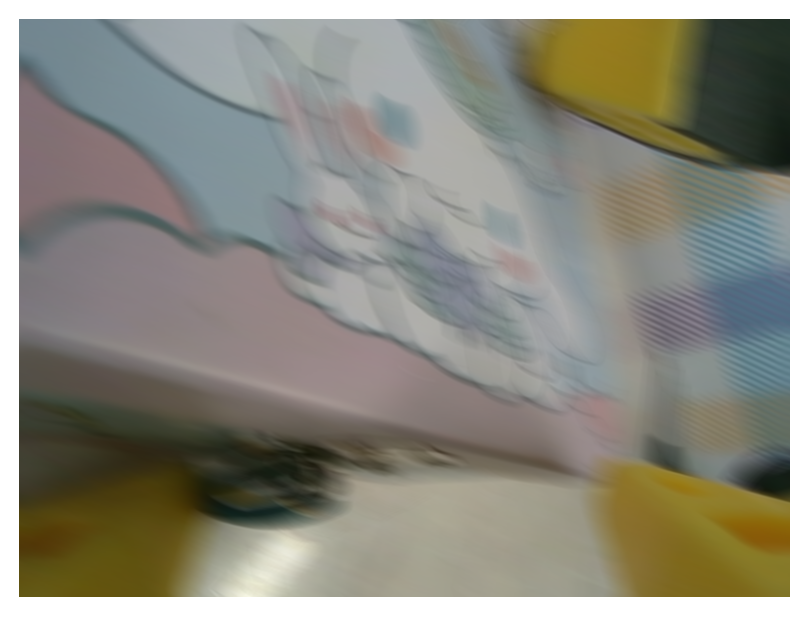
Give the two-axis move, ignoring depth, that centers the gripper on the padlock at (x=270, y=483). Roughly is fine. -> Left 1 in, up 0 in
